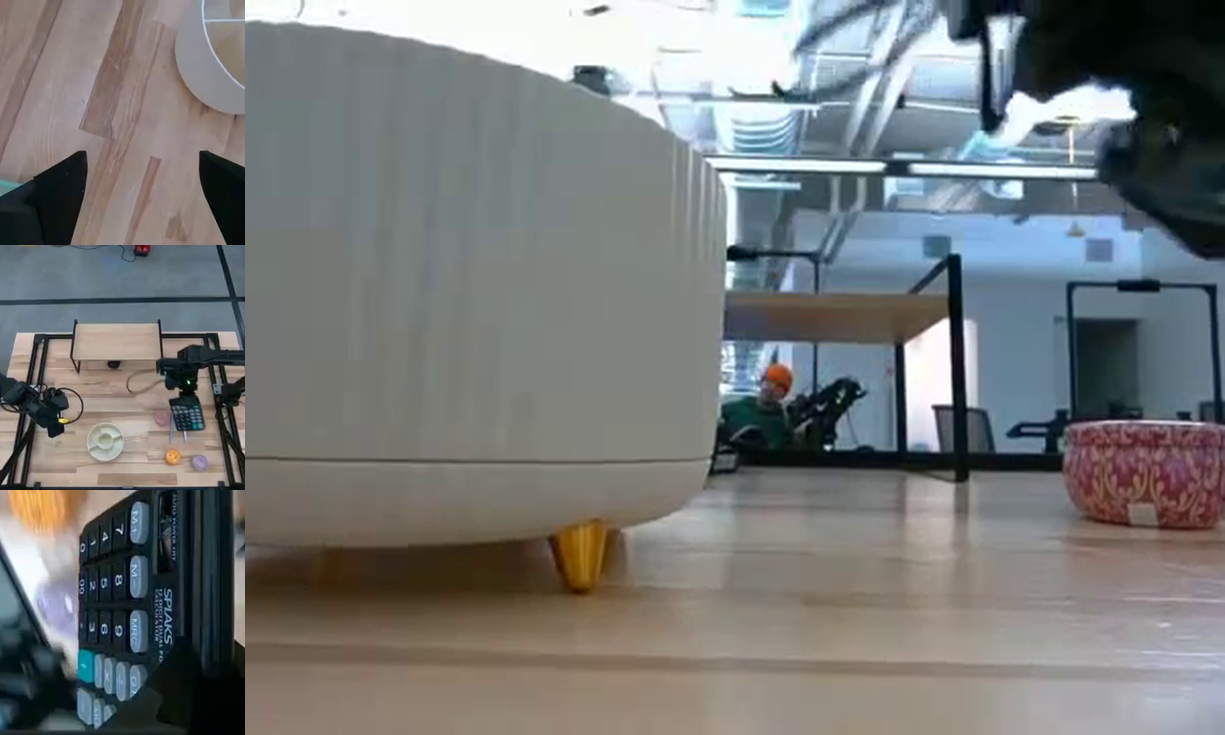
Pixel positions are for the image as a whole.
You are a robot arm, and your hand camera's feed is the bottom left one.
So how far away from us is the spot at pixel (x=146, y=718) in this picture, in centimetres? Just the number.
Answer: 6
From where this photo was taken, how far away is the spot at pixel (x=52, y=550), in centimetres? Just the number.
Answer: 34
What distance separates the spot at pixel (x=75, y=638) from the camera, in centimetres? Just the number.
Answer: 39
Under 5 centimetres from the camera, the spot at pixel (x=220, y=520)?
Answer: No.
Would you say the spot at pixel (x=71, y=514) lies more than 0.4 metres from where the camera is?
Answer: No.
